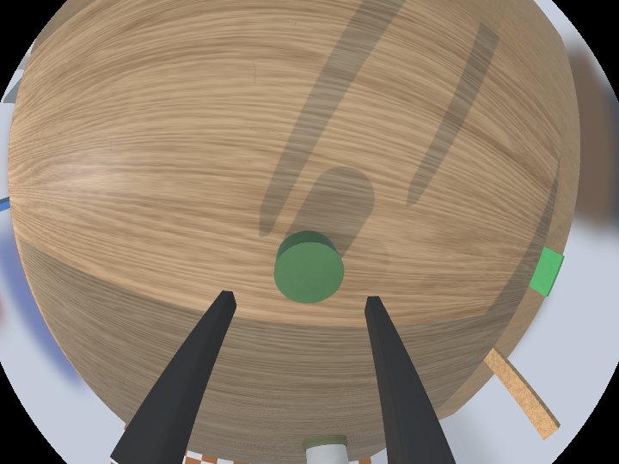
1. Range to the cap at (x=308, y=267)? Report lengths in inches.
4.6 inches
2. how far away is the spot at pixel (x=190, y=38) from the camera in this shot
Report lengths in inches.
3.2 inches
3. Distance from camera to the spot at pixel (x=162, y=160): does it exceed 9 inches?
No
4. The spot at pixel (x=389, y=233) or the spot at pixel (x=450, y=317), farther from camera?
The spot at pixel (x=450, y=317)
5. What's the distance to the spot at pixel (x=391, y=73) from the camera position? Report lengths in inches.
4.1 inches
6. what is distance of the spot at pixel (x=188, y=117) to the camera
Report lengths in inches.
4.0 inches
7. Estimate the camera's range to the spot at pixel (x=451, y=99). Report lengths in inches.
4.3 inches
